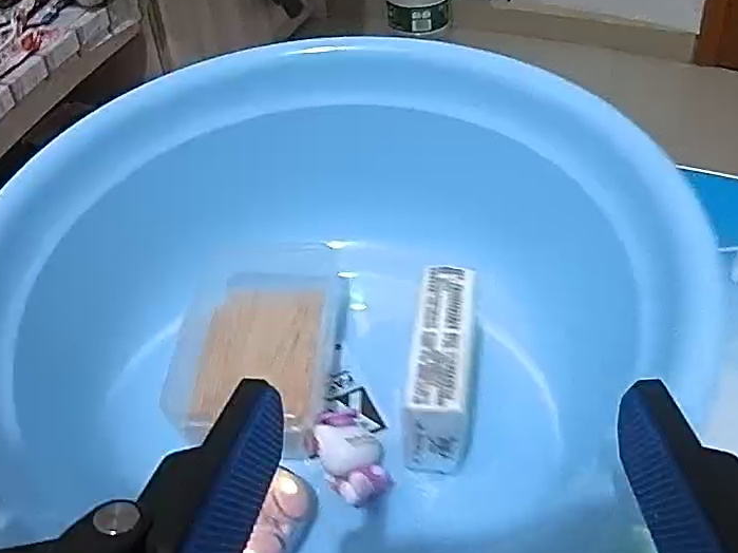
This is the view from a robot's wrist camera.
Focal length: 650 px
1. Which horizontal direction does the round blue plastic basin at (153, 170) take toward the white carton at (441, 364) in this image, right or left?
right
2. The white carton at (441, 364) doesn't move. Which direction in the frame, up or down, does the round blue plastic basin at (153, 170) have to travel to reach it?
down
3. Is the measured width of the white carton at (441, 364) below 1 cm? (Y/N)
N
